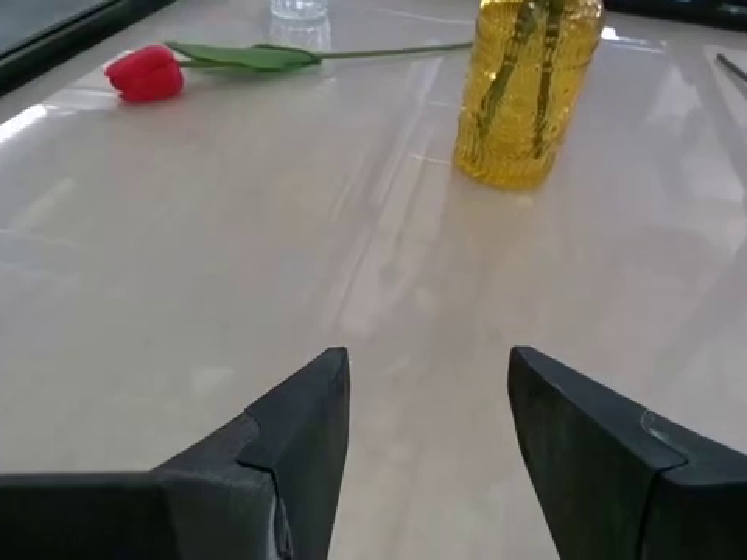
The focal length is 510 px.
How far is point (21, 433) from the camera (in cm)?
18.1
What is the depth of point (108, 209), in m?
0.268
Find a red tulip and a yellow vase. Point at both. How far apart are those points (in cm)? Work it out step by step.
Red tulip: pixel (147, 73), depth ~ 33.5 cm
Yellow vase: pixel (526, 94), depth ~ 26.3 cm
Difference in the image plane ~ 23.7 cm
Depth difference = 33.5 - 26.3 = 7.2 cm
Distance = sqrt(difference in the image plane**2 + depth difference**2) = sqrt(23.7**2 + 7.2**2) = 24.8 cm
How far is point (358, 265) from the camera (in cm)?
25.2
